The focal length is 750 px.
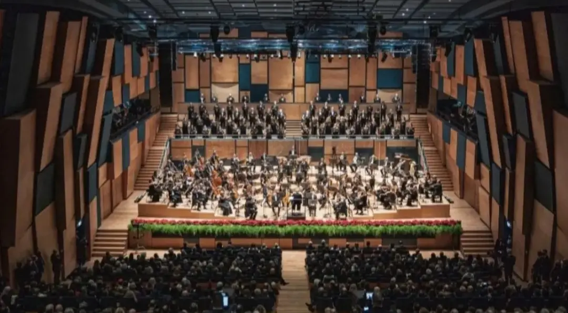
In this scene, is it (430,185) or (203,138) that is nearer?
(430,185)

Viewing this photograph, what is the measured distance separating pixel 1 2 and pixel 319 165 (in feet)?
44.2

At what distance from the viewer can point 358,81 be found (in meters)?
33.6

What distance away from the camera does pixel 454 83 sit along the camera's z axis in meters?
28.3

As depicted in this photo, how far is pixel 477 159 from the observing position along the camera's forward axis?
24922mm

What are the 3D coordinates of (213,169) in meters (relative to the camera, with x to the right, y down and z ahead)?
(-2.46, 0.47, 26.09)

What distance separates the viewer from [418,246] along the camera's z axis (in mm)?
23641

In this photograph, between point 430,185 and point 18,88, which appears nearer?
point 18,88

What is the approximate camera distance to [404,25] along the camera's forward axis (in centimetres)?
2836

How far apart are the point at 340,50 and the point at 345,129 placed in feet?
10.6

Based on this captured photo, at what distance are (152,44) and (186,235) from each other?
7.29 m

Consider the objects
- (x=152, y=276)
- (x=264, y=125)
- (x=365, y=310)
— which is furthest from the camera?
(x=264, y=125)

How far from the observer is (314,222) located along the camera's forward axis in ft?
76.8

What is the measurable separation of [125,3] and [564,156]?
1290cm

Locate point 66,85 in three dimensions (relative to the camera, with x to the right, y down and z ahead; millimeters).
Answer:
(-5784, -1877, 19891)

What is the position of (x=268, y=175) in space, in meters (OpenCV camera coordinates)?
(-0.54, 0.65, 25.91)

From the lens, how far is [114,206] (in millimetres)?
25969

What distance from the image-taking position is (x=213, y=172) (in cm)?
2586

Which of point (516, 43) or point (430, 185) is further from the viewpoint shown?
point (430, 185)

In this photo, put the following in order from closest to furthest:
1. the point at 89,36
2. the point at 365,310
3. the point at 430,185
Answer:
1. the point at 365,310
2. the point at 89,36
3. the point at 430,185

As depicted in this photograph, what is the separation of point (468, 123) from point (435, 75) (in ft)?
17.3

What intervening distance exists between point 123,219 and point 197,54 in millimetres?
7942

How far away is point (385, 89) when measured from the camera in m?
33.5
